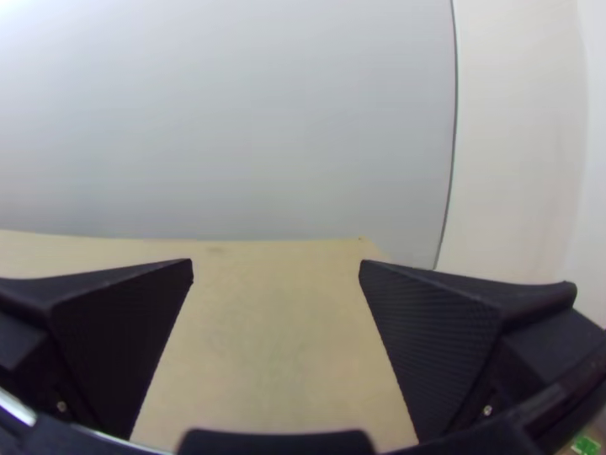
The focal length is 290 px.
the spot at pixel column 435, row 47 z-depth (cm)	60.5
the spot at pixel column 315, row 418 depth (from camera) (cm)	20.8
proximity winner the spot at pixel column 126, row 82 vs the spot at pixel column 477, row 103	spot at pixel column 126, row 82
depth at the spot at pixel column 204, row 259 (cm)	47.5
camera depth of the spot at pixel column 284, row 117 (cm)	61.1
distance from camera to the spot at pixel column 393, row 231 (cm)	75.9
